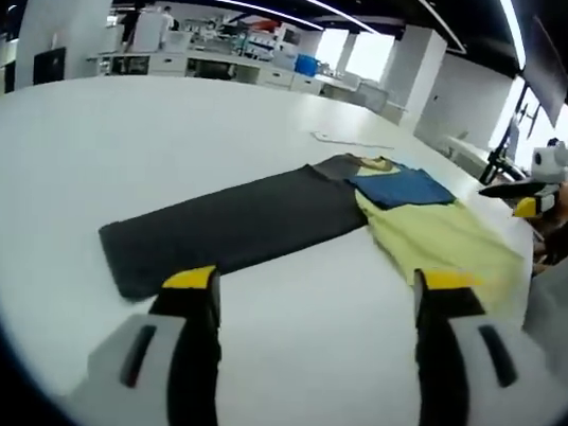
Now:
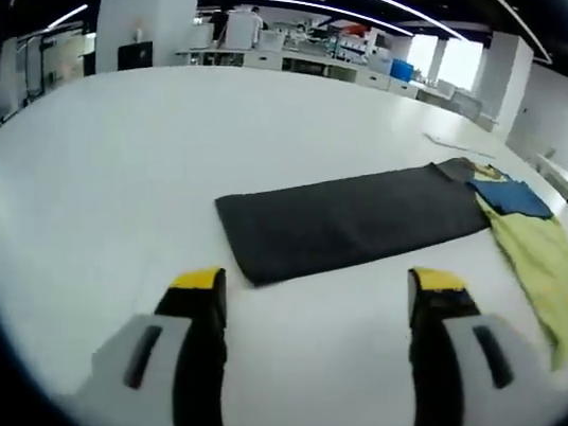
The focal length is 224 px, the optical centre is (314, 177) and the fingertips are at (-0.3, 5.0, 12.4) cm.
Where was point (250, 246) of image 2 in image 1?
[129, 270]
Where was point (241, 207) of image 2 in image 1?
[119, 234]
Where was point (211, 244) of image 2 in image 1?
[94, 272]
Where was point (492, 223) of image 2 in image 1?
[369, 220]
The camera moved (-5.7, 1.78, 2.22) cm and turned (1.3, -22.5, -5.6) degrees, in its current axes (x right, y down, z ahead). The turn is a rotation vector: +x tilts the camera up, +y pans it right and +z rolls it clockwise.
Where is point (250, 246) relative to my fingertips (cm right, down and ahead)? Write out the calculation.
Same point in image 1: (129, 270)
Lens distortion: too large to triangulate
Depth ≈ 15.4 cm
Right of the camera ≈ -4.7 cm
Down from the camera ≈ 5.1 cm
From the fingertips = (right, down, depth) − fingertips = (-4.7, 5.1, 15.4) − (-0.3, 5.0, 12.4) = (-4.4, 0.1, 3.0) cm
Is that point where the fingertips would close? no
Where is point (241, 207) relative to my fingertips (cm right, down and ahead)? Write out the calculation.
Same point in image 1: (119, 234)
Lens distortion: too large to triangulate
Depth ≈ 18.8 cm
Right of the camera ≈ -6.4 cm
Down from the camera ≈ 2.6 cm
From the fingertips = (right, down, depth) − fingertips = (-6.4, 2.6, 18.8) − (-0.3, 5.0, 12.4) = (-6.1, -2.4, 6.4) cm
Is that point where the fingertips would close? no
